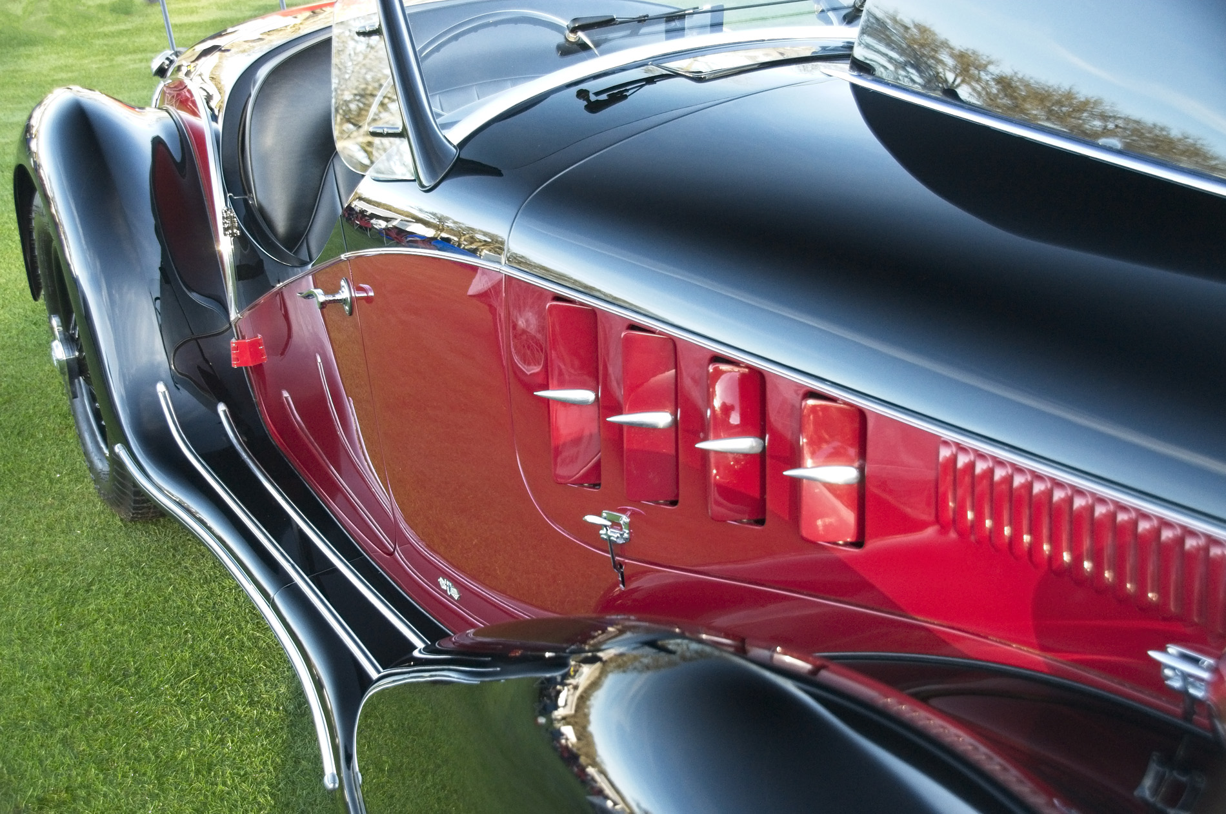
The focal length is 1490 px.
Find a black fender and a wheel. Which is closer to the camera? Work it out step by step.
Black fender: pixel (117, 250), depth ≈ 261.5 cm
Wheel: pixel (81, 375), depth ≈ 301.8 cm
Comparison: 261.5 < 301.8
Closer to the camera: black fender
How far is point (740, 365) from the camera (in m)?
1.599
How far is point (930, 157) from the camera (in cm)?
161.8
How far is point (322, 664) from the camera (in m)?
2.112
